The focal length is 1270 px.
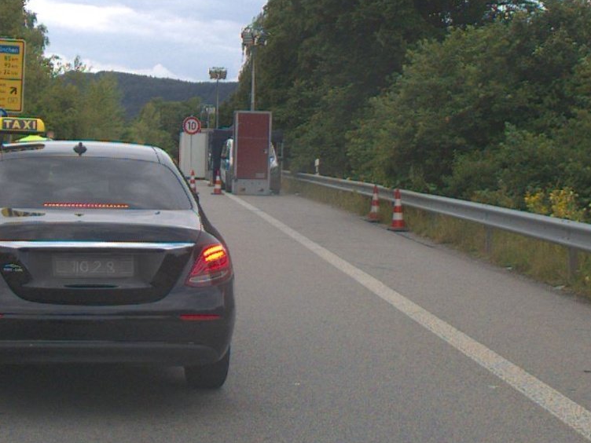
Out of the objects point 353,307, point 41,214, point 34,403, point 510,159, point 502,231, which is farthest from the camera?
point 510,159

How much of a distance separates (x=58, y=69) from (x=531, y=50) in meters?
42.0

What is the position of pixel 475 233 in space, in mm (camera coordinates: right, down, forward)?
(2803, 162, 20490)

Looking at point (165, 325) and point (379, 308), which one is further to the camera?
point (379, 308)

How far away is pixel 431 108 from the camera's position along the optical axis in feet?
86.4

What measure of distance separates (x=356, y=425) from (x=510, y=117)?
1959cm

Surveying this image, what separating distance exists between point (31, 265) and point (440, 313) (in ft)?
19.9

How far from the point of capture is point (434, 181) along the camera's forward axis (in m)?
26.8

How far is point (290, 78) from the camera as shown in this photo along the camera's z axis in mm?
61910

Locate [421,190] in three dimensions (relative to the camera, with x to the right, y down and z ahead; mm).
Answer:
(2460, -595, 25502)

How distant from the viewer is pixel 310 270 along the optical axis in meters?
15.8

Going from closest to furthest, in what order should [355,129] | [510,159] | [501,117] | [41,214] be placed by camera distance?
[41,214]
[510,159]
[501,117]
[355,129]

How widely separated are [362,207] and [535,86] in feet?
21.3

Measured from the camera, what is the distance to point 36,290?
6.74 meters

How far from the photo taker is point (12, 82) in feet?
169

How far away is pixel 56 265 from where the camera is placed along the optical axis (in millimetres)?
6818

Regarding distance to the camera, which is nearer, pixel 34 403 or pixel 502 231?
pixel 34 403

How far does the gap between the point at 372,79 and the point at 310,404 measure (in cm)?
3807

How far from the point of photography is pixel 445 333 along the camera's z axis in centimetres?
1074

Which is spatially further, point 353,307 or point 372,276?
point 372,276

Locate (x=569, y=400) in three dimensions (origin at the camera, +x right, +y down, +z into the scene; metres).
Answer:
(1.65, 1.03, 8.10)

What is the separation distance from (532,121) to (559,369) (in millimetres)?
16579

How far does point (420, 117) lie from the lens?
25877 millimetres
